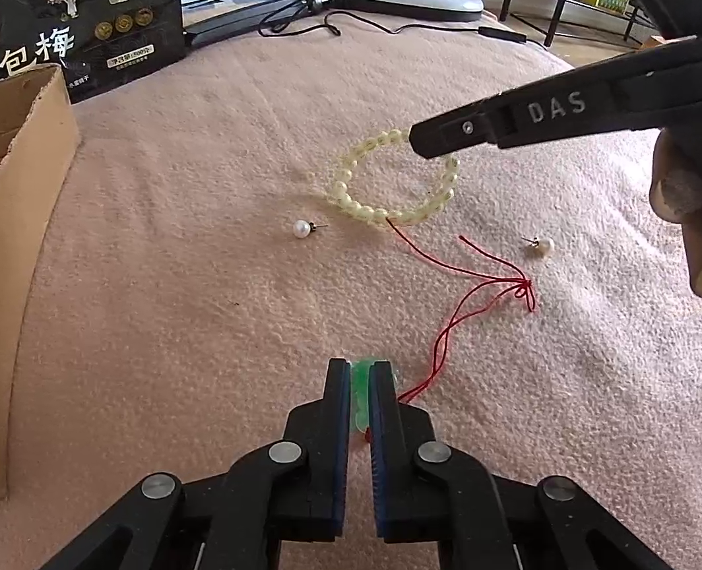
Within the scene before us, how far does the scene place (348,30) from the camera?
1.253 ft

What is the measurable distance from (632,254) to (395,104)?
0.196 metres

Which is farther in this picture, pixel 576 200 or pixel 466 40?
pixel 466 40

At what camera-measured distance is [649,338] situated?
17.3 cm

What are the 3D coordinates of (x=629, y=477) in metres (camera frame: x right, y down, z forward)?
(0.118, 0.084, 0.129)

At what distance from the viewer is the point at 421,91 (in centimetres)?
29.6

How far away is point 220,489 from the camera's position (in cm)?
6.5

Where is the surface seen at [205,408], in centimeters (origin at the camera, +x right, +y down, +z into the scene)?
(-5.4, 4.6, 13.9)

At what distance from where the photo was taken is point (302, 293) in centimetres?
17.3

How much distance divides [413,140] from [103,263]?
0.162 metres

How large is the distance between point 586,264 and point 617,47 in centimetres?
252.9

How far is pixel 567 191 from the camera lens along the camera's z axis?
23.6 centimetres

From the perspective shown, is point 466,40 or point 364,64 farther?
point 466,40

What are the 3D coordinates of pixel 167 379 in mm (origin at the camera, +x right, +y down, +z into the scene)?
(-71, 37, 143)

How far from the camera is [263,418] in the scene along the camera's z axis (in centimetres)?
14.0

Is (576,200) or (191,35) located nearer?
(576,200)

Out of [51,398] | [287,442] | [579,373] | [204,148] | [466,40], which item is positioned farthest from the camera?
[466,40]

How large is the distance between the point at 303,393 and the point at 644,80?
148mm

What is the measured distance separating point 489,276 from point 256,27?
36.7cm

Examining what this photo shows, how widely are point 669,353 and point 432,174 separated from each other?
17.3 centimetres

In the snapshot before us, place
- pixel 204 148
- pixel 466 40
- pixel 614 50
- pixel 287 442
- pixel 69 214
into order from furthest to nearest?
pixel 614 50
pixel 466 40
pixel 204 148
pixel 69 214
pixel 287 442

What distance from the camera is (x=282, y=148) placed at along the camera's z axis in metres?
0.236

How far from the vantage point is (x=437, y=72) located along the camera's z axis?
32.6 centimetres
